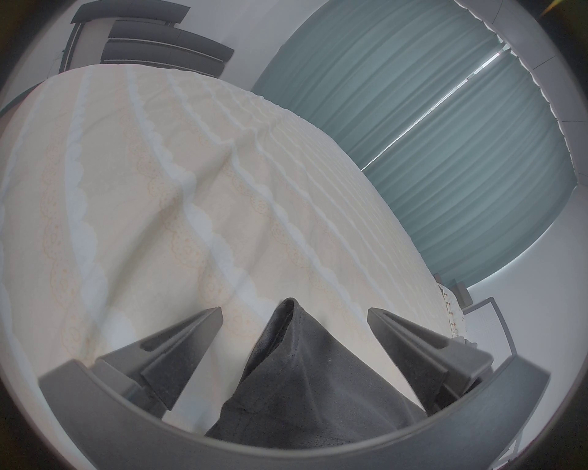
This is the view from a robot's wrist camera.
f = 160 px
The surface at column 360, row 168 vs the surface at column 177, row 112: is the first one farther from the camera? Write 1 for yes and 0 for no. 1
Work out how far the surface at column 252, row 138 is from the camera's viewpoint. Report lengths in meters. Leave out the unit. 0.219
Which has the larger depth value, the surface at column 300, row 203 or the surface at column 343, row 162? surface at column 343, row 162
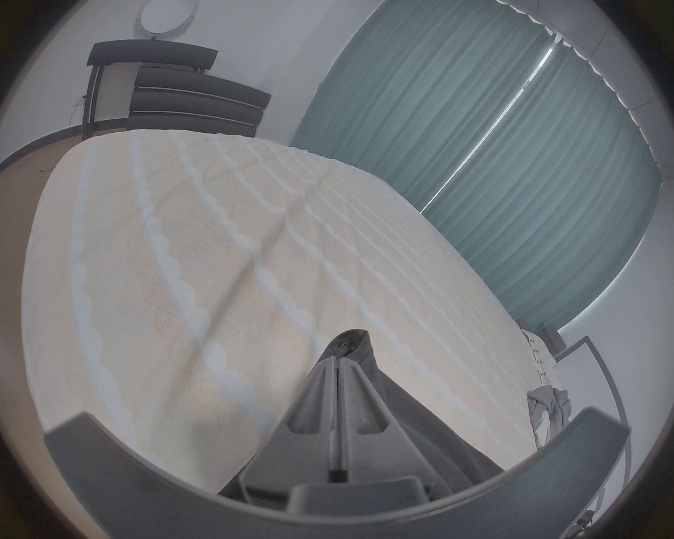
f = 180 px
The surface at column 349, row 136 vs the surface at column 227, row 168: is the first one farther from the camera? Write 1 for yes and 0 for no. 1
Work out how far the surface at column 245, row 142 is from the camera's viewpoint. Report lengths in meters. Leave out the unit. 0.339
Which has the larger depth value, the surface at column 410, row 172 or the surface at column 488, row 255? surface at column 410, row 172
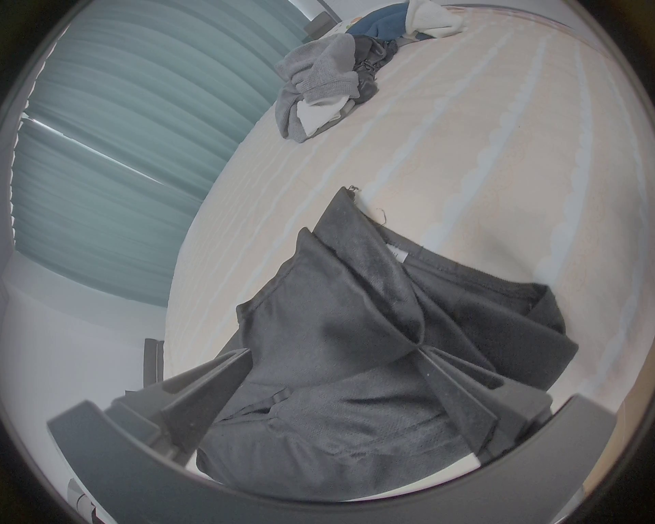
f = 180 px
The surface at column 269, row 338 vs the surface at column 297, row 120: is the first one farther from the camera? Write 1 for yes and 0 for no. 0
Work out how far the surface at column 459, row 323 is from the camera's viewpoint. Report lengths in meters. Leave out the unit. 0.081
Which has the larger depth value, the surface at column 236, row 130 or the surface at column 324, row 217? surface at column 236, row 130
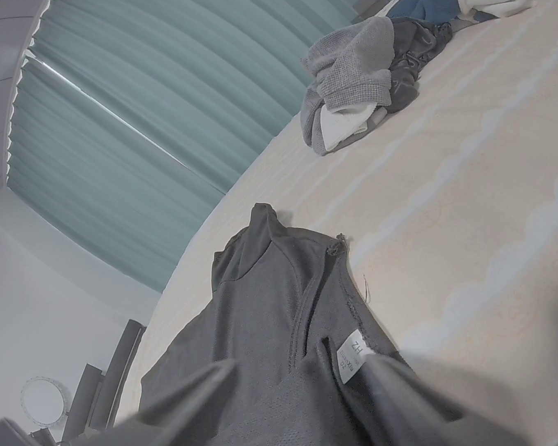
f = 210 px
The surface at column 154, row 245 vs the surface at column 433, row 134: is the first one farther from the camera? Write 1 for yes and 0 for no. 1
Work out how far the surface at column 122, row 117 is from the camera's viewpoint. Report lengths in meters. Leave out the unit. 1.347
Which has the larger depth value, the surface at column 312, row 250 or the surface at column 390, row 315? surface at column 312, row 250
